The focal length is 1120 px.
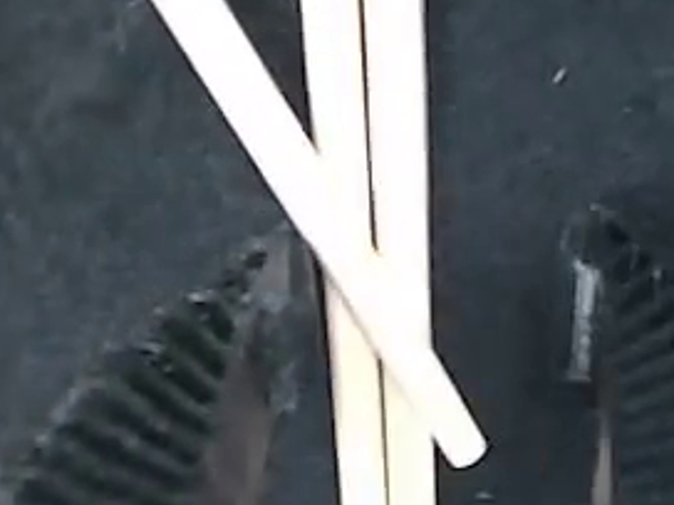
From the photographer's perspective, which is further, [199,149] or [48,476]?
[199,149]

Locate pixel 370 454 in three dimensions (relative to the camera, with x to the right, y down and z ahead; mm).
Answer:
(4, 26, 149)

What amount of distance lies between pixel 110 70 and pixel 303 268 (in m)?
0.031

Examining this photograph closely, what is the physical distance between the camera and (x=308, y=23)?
0.401ft

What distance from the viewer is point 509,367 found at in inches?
5.55

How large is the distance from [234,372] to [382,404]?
40mm

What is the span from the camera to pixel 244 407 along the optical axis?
113mm

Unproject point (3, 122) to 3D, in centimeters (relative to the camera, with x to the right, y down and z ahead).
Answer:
(-3.6, -1.4, 12.4)

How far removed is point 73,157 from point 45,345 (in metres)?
0.024

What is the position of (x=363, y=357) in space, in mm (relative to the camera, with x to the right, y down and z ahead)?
(3, 13, 141)

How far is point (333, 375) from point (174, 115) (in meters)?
0.040

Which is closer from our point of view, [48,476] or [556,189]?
[48,476]

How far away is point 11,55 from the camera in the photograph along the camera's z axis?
0.396ft

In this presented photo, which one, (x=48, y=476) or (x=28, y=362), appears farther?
(x=28, y=362)

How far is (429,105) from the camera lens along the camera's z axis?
126mm

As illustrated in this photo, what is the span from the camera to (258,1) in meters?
0.121

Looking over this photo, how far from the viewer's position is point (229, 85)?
122 millimetres

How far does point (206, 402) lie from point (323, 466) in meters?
0.051

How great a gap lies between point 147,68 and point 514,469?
0.228 ft

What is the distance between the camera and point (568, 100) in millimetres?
125

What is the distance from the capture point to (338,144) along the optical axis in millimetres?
128
